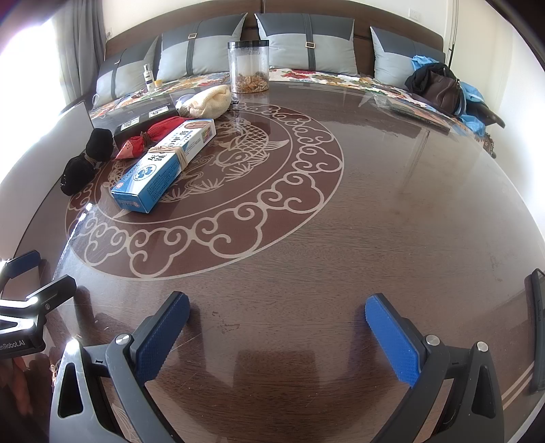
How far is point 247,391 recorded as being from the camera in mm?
86

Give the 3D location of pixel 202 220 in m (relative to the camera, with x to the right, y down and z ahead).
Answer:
(-0.056, -0.010, 0.152)

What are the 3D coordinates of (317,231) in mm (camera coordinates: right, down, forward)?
(29, -2, 146)

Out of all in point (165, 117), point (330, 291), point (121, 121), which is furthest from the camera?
point (121, 121)

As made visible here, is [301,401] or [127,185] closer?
[301,401]

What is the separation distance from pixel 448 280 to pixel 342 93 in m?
0.43

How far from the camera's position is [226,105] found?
0.25 metres

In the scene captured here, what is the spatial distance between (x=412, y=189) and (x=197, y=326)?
8.77 inches

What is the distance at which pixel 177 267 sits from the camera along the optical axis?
0.13 metres

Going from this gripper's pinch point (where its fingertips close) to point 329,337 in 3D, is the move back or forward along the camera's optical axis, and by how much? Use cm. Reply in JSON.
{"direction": "back", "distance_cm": 2.6}

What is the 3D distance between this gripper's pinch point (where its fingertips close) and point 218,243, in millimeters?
52

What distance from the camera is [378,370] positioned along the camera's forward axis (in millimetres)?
89

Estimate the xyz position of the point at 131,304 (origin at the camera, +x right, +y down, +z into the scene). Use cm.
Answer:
(-9.7, 4.7, 11.0)

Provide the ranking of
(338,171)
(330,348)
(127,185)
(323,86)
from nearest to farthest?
(330,348) < (127,185) < (338,171) < (323,86)

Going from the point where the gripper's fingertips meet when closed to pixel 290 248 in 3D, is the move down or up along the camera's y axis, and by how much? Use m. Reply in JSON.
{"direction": "up", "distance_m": 0.027}

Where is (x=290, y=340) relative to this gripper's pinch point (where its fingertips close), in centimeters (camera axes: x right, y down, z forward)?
(0.6, 2.1, -2.6)

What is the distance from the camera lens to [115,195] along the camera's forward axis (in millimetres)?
143

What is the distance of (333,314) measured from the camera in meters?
0.11

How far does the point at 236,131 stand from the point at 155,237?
17.2 centimetres

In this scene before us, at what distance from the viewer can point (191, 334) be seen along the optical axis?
0.338ft

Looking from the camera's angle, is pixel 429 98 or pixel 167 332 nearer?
pixel 167 332

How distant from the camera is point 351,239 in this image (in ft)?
0.47

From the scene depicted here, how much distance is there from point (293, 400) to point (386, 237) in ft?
0.42

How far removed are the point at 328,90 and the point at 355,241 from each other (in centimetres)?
42.3

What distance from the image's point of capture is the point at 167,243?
14.0 cm

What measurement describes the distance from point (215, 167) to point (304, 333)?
16.7 cm

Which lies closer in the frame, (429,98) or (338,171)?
(338,171)
